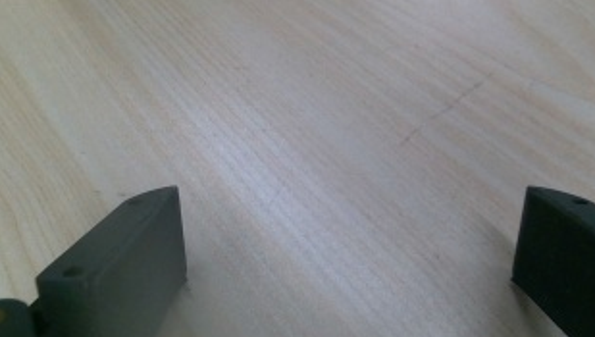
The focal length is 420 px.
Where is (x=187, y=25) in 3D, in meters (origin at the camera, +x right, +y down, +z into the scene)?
(-0.038, -0.049, 0.148)

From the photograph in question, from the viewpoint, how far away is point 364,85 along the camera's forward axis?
0.431 ft

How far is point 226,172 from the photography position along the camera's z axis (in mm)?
117

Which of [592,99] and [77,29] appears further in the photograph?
[77,29]

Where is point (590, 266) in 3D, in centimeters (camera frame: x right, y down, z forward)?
(4.9, 1.6, 6.7)

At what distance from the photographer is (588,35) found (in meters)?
0.140

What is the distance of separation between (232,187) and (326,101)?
0.130 feet

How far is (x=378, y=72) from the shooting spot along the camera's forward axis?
134mm

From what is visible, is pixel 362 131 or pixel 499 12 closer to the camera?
pixel 362 131

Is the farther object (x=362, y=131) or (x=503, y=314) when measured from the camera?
(x=362, y=131)

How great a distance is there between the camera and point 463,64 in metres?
0.135

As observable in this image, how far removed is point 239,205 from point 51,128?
6.4 centimetres

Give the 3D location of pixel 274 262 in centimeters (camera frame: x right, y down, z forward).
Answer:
(-0.6, 2.3, 10.3)

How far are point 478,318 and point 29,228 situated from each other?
4.50 inches

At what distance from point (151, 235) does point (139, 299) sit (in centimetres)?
1.1

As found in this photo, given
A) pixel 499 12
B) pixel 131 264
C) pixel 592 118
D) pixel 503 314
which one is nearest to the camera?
pixel 131 264

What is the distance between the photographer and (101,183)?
0.116 meters

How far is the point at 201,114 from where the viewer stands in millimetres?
127

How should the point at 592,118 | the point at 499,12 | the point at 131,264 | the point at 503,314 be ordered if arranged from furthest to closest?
the point at 499,12
the point at 592,118
the point at 503,314
the point at 131,264

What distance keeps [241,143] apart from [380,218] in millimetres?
45

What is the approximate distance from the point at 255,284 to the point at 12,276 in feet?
0.197

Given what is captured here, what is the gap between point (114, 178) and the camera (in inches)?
4.61

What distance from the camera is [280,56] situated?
0.455 ft
